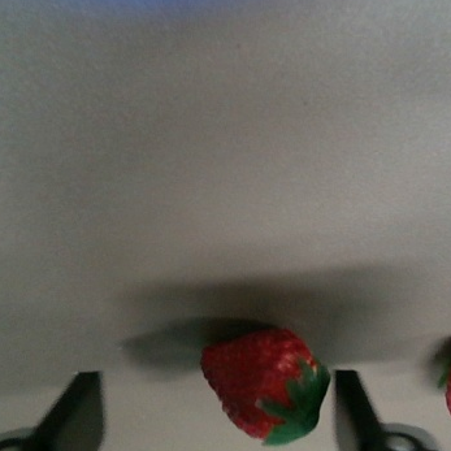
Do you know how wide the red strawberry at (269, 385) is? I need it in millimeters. Around 31 millimeters, I'd say.
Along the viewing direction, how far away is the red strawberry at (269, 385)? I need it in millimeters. The red strawberry at (269, 385) sits about 140 millimeters away.
